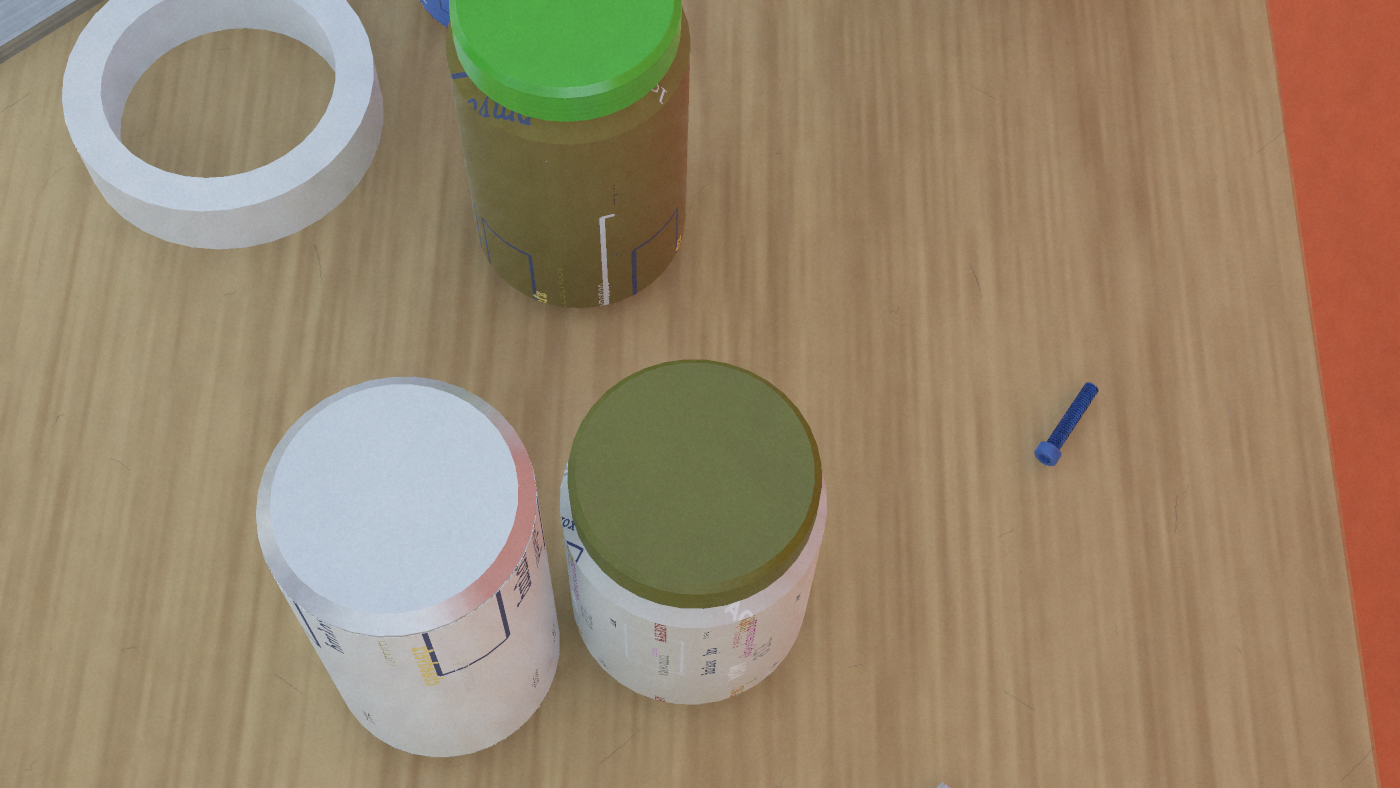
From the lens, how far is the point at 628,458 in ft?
1.493

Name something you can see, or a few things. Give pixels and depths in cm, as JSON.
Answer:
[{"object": "can", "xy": [415, 561], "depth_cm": 41.6}, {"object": "jar", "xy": [692, 529], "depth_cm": 44.7}]

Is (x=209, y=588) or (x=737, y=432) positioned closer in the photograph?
(x=737, y=432)

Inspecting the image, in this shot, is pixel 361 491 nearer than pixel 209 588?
Yes

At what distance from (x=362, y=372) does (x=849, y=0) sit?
218 mm

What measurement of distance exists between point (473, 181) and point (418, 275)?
2.24 inches

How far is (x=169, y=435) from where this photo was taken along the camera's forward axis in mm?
561

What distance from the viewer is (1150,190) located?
1.992 ft

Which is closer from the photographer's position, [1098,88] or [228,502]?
[228,502]

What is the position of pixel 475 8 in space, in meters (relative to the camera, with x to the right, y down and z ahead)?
(-0.060, -0.104, 0.485)

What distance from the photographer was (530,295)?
576mm

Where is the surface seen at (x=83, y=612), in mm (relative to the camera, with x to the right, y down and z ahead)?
(-183, 65, 536)

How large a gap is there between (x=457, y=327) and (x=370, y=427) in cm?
15.2

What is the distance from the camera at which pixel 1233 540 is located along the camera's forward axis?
55.4cm

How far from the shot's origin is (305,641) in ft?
1.751

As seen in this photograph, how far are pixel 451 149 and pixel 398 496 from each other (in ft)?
0.701

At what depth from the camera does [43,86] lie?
2.018 feet

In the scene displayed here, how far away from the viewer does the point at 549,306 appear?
1.914 ft
